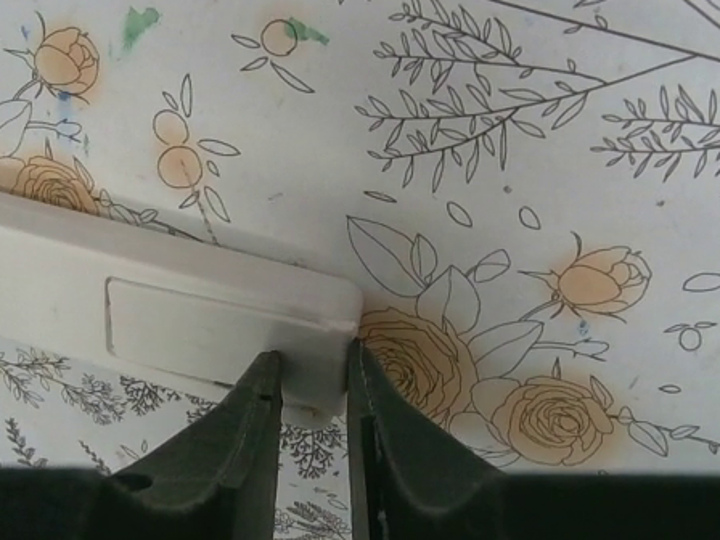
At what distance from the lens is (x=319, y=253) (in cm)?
16.0

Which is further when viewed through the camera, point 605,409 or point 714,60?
point 605,409

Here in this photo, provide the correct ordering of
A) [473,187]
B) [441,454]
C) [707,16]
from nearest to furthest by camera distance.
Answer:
[441,454]
[707,16]
[473,187]

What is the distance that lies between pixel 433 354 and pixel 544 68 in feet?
0.237

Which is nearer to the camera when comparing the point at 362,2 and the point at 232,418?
the point at 232,418

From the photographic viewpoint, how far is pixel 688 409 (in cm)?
15.2

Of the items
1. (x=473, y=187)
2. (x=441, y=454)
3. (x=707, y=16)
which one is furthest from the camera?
(x=473, y=187)

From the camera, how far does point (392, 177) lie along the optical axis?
0.148m

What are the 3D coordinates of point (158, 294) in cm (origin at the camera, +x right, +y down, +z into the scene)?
(-4.8, 0.6, 14.9)

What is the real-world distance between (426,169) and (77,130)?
9.2cm

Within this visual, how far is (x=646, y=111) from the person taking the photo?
0.131m

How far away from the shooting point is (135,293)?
0.150 meters

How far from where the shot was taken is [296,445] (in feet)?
0.604

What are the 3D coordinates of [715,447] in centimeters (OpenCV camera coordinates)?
(8.5, 4.3, 15.5)

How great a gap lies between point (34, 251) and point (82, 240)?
13 mm

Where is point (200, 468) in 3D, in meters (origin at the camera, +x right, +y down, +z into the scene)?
(-0.020, 0.025, 0.078)

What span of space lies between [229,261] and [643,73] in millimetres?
99

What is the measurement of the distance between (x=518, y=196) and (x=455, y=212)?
14mm

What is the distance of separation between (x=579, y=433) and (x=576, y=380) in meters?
0.015

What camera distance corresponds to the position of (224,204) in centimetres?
16.1

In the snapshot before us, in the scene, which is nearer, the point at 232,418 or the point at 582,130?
the point at 232,418

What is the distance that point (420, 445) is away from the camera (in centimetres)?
8.9

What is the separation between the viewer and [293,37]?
14.2cm
